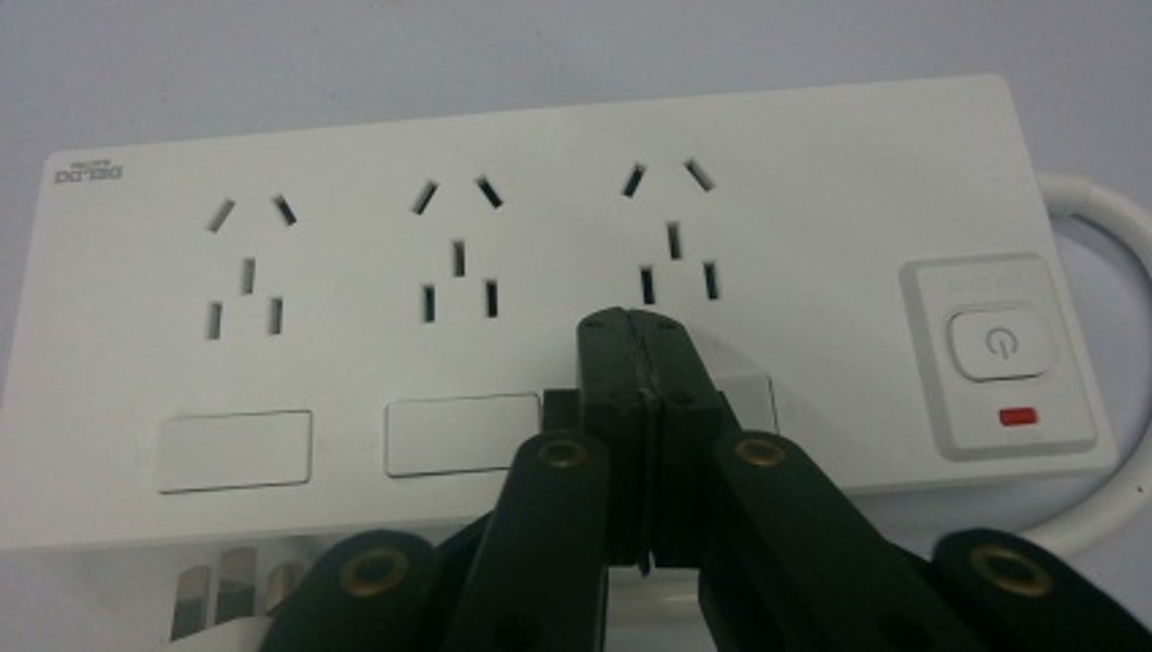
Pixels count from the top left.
the power button grasp width: 1.8 centimeters.
Euclidean distance the power button at pixel x=1001, y=346 to the power strip at pixel x=311, y=292: 13.5 centimeters.
